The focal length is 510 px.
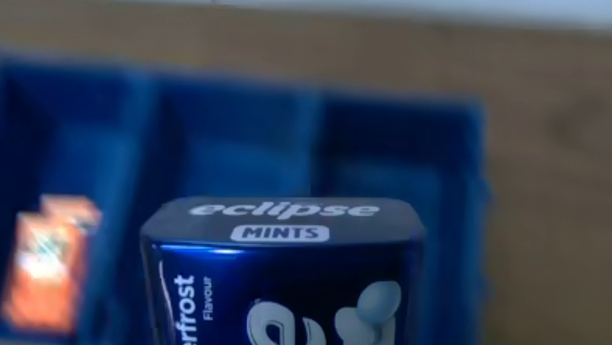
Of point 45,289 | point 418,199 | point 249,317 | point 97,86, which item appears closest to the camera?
point 249,317

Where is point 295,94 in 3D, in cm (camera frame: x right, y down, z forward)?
(-0.6, -4.3, 29.1)

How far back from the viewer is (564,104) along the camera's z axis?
37.9 cm

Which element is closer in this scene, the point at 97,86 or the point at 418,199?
the point at 97,86

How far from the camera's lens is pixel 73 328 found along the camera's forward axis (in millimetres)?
284

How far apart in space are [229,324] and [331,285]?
0.046 feet

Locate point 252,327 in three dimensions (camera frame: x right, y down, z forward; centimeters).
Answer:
(-0.7, 1.9, 6.3)

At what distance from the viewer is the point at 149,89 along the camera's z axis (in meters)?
0.296

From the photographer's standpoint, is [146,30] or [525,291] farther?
[146,30]

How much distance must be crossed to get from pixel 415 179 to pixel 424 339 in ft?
0.356

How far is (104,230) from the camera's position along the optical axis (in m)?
0.263

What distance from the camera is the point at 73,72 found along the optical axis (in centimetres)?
30.5

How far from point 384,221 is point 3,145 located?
0.311 metres

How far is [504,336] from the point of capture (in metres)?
0.313

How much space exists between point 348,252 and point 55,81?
0.307 meters

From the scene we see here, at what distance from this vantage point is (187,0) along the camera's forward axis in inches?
17.14

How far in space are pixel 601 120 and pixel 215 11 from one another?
31.0cm

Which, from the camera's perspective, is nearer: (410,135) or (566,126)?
(410,135)

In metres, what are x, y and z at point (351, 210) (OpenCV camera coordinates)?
(0.007, 0.006, 0.072)

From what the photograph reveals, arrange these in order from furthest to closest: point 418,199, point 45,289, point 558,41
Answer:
1. point 558,41
2. point 418,199
3. point 45,289

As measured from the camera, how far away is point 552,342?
0.311 meters

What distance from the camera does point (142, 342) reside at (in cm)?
29.3
